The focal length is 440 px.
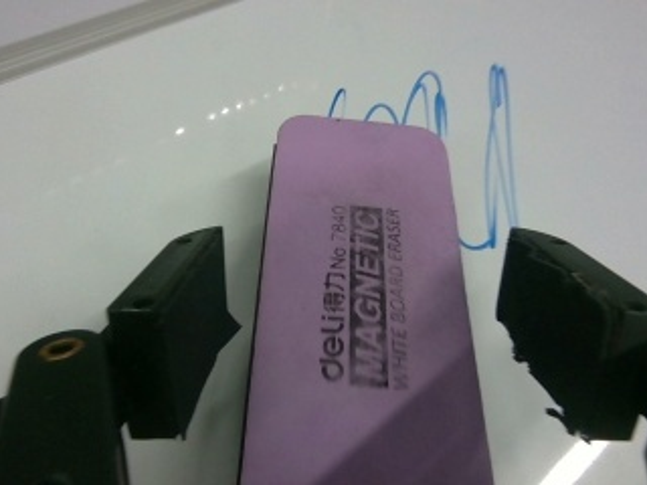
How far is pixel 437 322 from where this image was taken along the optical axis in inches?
3.56

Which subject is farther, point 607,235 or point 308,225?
point 607,235

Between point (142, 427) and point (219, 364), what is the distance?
49 millimetres

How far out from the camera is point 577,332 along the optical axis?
0.070 m

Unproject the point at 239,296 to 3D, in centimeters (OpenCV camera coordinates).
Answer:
(-2.5, 1.6, 13.0)

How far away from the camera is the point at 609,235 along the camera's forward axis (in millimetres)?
158

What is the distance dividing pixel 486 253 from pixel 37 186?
149mm

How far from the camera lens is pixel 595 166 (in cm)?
17.4

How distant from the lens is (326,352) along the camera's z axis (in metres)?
0.084

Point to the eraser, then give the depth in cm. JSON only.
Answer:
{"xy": [364, 304], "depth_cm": 9.1}

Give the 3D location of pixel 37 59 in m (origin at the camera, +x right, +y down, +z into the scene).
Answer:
(-0.109, -0.070, 0.166)

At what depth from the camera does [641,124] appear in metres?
0.190

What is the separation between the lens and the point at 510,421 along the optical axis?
0.122 metres

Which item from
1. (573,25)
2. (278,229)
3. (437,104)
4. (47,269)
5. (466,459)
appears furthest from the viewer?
(573,25)

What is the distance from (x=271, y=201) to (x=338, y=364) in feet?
0.131

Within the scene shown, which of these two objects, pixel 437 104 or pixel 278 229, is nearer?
pixel 278 229

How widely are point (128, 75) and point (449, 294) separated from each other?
147mm

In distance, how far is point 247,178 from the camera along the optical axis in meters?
0.151
